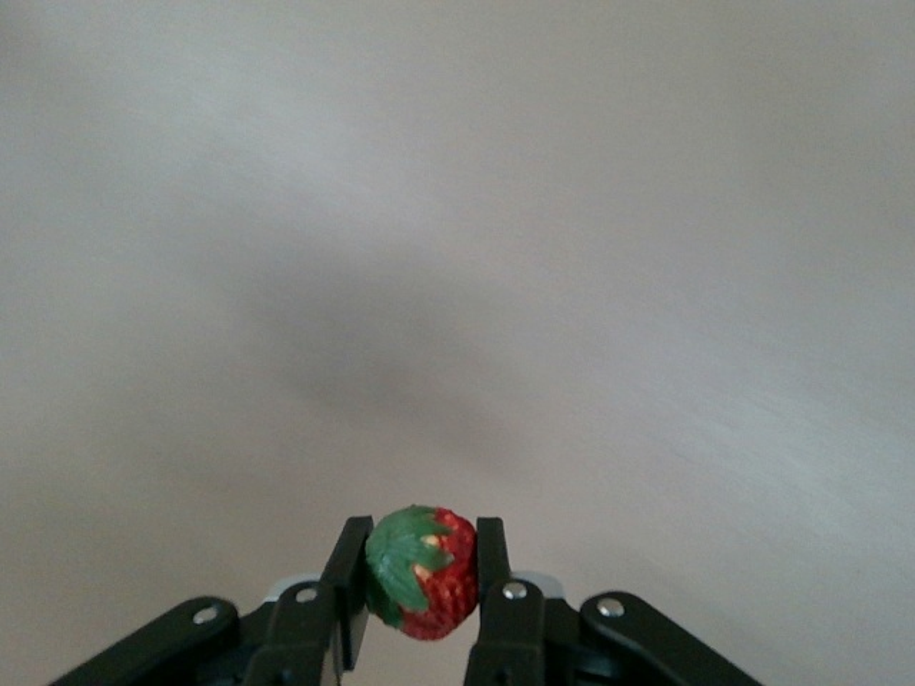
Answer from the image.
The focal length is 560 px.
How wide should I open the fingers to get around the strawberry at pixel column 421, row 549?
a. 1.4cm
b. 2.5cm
b. 2.5cm
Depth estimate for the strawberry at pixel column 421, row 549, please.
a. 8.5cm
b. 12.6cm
b. 12.6cm
